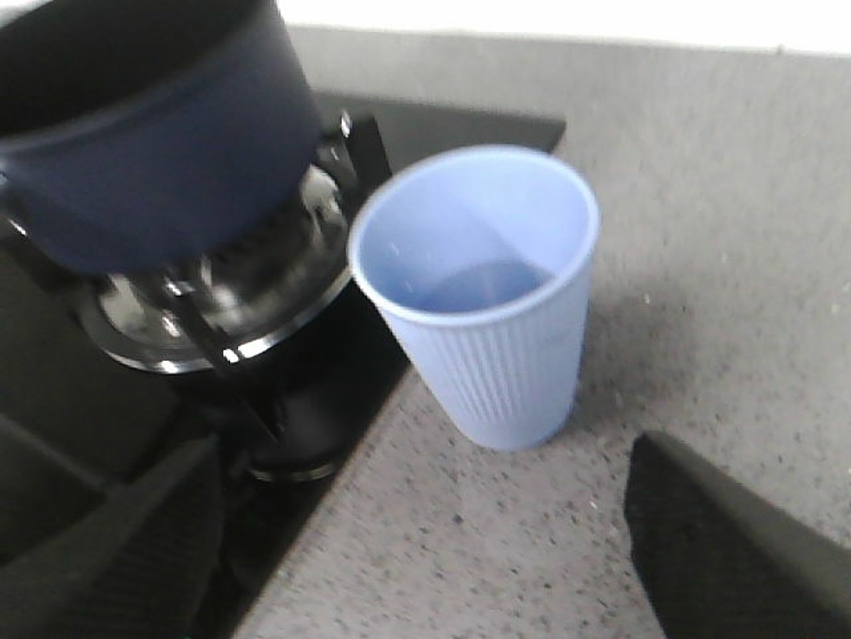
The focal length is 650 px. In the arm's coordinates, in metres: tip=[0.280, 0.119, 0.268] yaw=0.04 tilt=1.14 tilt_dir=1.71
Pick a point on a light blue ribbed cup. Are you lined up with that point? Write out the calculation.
Light blue ribbed cup: at (471, 249)
Going straight down, the gripper lands: below the image
Error right in the image ≈ 0.004 m
Error up in the image ≈ 0.139 m
Image right, in the arm's axes = (cos(yaw), sin(yaw)) = (cos(0.04), sin(0.04)) = (0.999, 0.040)
Image up, in the arm's axes = (-sin(yaw), cos(yaw)) = (-0.040, 0.999)
Move = error right × image right + error up × image up = 0.004 × (0.999, 0.040) + 0.139 × (-0.040, 0.999) = (-0.002, 0.139) m
Target = tip + move = (0.280, 0.119) + (-0.002, 0.139) = (0.278, 0.258) m
Length of the move = √((-0.002)² + 0.139²) = 0.139 m
Lined up (within 0.02 m)? 0.139 ≥ 0.02, so no
